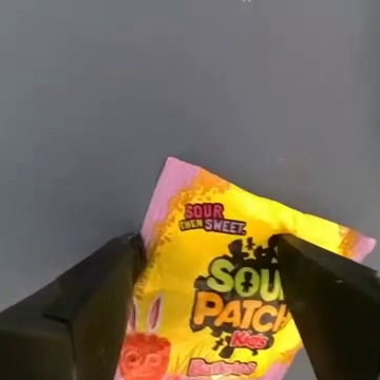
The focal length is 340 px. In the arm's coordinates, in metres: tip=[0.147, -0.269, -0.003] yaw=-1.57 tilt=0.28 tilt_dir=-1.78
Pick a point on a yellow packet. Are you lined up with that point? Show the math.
Yellow packet: at (179, 211)
Spot straight below the gripper: (202, 253)
Offset right in the picture ≈ -0.009 m
Offset up in the picture ≈ 0.018 m
Picture right, in the arm's axes = (cos(yaw), sin(yaw)) = (cos(-1.57), sin(-1.57)) = (0.001, -1.000)
Picture up, in the arm's axes = (-sin(yaw), cos(yaw)) = (1.000, 0.001)
Move = offset right × picture right + offset up × picture up = -0.009 × (0.001, -1.000) + 0.018 × (1.000, 0.001) = (0.018, 0.009) m
Target = tip + move = (0.147, -0.269) + (0.018, 0.009) = (0.165, -0.260) m
Distance to move = √(0.018² + 0.009²) = 0.02012 m
Lined up (within 0.02 m)? 0.02012 ≥ 0.02, so no
